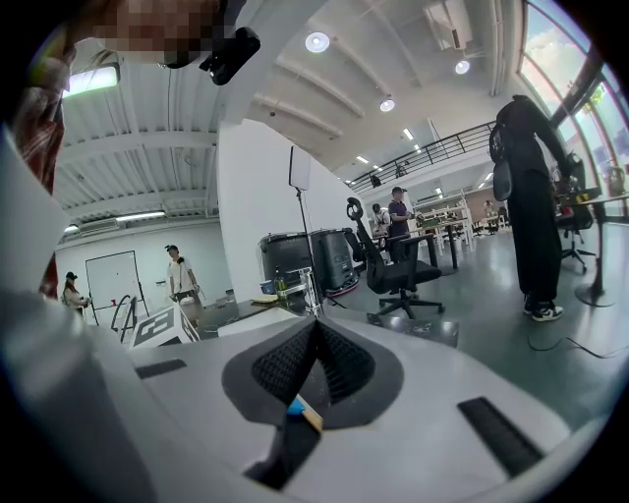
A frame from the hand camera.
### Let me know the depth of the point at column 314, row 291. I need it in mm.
611 mm or so.

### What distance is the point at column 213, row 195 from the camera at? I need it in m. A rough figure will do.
That's 2.74 m.

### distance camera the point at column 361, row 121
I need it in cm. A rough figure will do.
Depth: 506 cm.

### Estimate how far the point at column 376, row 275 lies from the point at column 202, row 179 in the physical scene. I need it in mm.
About 3401 mm.

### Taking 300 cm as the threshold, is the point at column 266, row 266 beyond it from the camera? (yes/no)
No.

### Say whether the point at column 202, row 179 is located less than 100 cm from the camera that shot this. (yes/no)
No.

